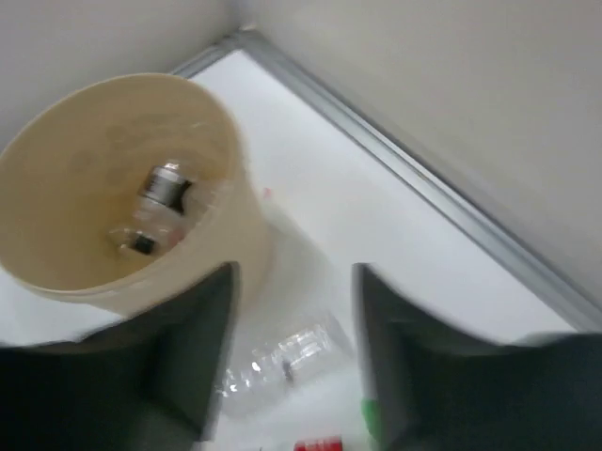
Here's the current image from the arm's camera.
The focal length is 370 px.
The camera is separated from pixel (358, 77) by 58 cm.
As the crow flies, the bin near (235, 169) to pixel (161, 120) is 18 cm.
The z-distance from the camera to pixel (555, 181) is 40 cm.
The distance from the camera to pixel (159, 188) comes out to 45 cm.
The range from the camera to the bin near (235, 169) is 32 cm.
